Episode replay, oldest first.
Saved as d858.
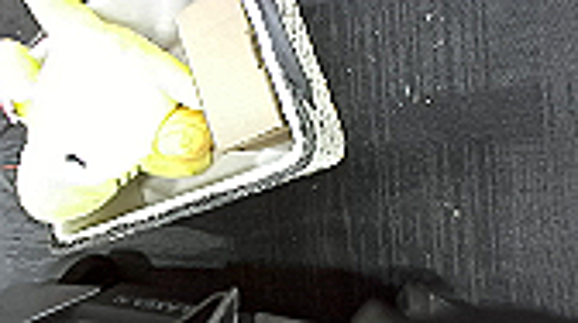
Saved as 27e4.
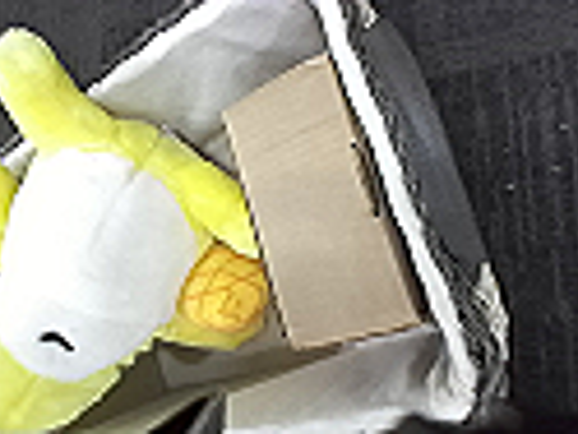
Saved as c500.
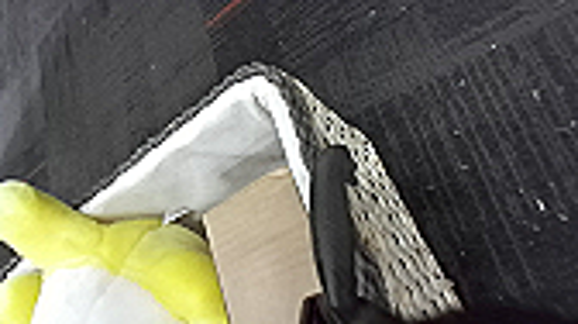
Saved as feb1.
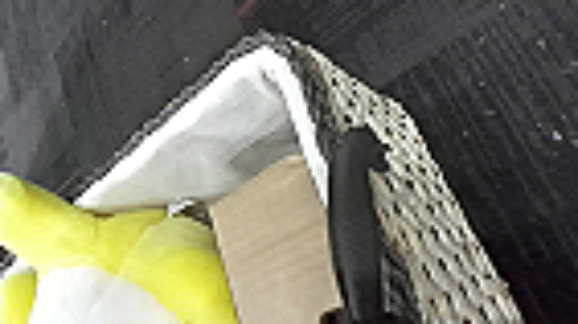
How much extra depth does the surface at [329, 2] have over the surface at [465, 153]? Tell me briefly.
Roughly 102mm.
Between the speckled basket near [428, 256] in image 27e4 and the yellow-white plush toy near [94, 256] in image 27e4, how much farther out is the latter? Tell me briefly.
by 94mm
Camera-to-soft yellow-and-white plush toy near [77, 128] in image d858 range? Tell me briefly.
351mm.
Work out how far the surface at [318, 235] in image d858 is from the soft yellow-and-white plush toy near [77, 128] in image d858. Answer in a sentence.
It's about 348mm.
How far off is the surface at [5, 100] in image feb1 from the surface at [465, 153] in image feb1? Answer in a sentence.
I'd say 1536mm.
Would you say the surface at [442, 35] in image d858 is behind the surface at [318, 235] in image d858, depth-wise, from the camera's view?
no
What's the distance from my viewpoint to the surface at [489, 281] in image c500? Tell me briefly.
Around 265mm.
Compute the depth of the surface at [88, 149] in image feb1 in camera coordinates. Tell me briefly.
925mm, roughly.
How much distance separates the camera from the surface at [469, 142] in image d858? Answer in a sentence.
It's roughly 379mm from the lens.
